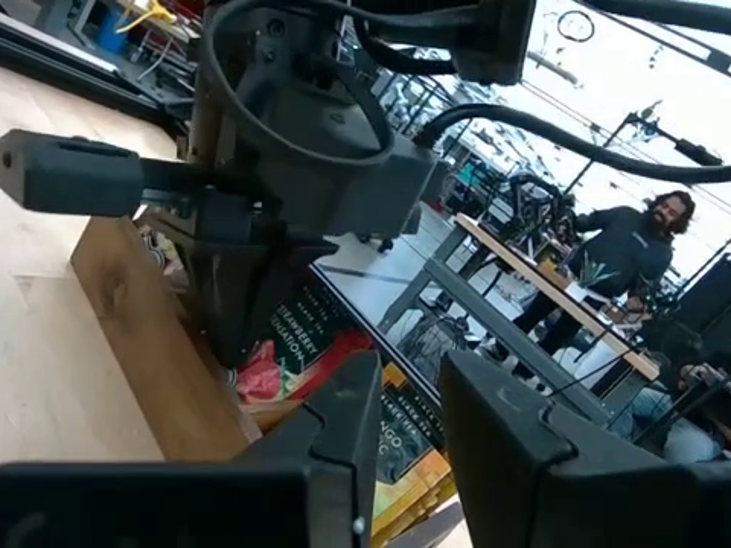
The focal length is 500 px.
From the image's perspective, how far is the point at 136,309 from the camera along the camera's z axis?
24.9 cm

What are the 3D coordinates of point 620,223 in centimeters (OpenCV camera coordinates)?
(132.0, -26.4, 254.0)

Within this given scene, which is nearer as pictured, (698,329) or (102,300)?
(102,300)

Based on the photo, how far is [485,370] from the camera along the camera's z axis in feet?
0.291

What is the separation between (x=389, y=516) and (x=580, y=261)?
2.650 m

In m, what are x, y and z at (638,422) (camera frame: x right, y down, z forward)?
(1.375, 0.747, 2.459)

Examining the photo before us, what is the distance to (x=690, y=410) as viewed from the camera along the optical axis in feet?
7.940

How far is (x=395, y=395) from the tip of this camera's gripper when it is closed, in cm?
13.0

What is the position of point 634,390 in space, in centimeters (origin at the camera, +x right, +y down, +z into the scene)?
(131.0, 56.8, 238.6)

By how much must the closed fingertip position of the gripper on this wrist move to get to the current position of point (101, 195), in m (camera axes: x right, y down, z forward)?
(-0.096, -0.045, 0.050)

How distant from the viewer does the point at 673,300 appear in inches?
103.63

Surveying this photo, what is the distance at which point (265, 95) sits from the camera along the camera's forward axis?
0.615 ft

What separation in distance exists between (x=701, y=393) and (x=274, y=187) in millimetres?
2814

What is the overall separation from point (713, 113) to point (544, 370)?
2.166m

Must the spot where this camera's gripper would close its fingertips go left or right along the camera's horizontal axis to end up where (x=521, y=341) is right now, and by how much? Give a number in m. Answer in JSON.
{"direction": "right", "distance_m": 0.787}

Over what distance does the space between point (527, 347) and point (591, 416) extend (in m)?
0.425

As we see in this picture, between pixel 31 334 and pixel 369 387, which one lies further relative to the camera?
pixel 31 334

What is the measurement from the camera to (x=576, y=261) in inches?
102.96

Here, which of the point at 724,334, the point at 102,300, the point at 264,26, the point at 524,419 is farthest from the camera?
the point at 724,334

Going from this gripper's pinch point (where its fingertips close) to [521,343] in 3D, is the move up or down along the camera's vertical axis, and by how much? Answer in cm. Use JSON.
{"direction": "down", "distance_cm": 33.5}

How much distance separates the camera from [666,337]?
2555mm

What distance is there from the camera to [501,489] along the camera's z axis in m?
0.071

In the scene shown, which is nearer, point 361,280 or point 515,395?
point 515,395

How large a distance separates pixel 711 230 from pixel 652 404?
1.287 m

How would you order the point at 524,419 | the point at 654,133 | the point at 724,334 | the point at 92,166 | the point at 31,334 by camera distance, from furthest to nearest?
the point at 654,133 → the point at 724,334 → the point at 31,334 → the point at 92,166 → the point at 524,419

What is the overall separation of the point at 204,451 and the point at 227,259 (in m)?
0.083

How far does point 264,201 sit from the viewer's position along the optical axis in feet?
0.640
